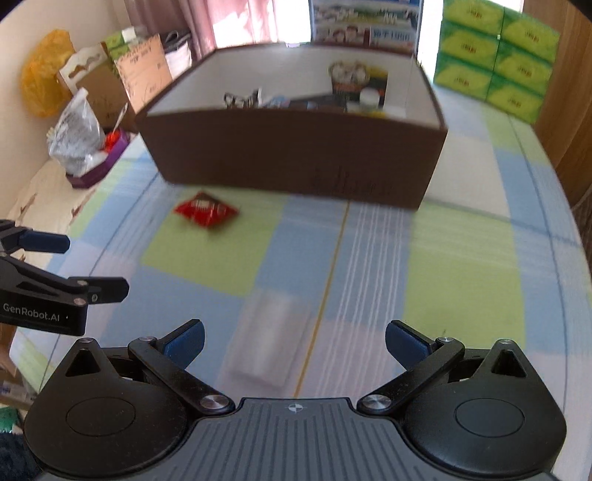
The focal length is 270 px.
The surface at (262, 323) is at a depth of 24.5 centimeters.
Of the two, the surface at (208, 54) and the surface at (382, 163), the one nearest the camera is the surface at (382, 163).
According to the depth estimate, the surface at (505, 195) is 30.3 centimeters from the camera.
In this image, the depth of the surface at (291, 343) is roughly 23.3 centimeters.
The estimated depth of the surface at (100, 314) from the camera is 25.5 centimeters.
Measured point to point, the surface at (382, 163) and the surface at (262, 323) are 19.0 centimeters apart.
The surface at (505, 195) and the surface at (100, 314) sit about 54.6 centimeters from each other.
